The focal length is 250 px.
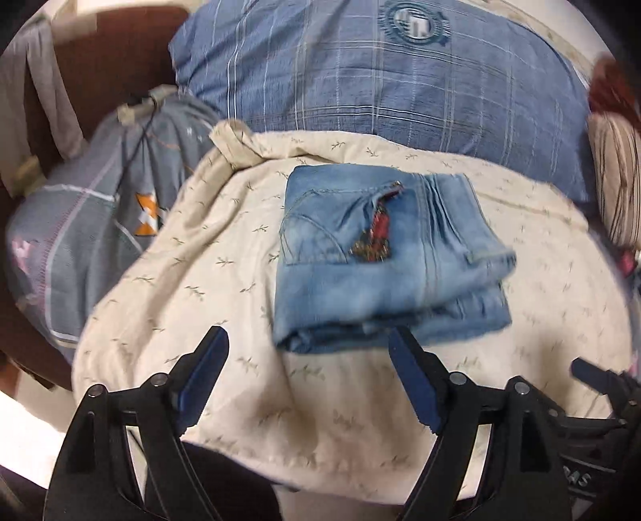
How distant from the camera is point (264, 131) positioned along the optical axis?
1.490ft

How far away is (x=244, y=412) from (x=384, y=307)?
130 mm

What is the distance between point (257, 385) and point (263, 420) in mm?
29

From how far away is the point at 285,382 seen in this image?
0.18 metres

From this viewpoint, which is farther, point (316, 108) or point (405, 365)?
point (316, 108)

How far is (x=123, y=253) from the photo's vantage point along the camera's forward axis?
234mm

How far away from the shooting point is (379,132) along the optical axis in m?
0.43

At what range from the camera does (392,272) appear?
16.2cm

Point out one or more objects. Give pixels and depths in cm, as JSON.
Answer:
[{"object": "blue checked pillow", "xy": [381, 88], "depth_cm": 38.3}, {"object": "pants", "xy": [385, 257], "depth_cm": 17.7}, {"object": "grey patterned cushion", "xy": [100, 225], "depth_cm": 22.1}]

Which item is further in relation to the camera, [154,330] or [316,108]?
[316,108]

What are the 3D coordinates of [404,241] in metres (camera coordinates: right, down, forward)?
(0.077, -0.018, 0.194)

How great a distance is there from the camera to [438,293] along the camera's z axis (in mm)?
150

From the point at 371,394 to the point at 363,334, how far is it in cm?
5.1

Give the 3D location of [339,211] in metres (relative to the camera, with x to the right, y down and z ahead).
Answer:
(0.027, -0.048, 0.228)

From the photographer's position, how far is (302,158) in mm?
408

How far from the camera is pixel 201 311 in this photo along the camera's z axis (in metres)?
0.22

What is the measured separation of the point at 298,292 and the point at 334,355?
0.215 ft

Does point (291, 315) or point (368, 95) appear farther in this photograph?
point (368, 95)
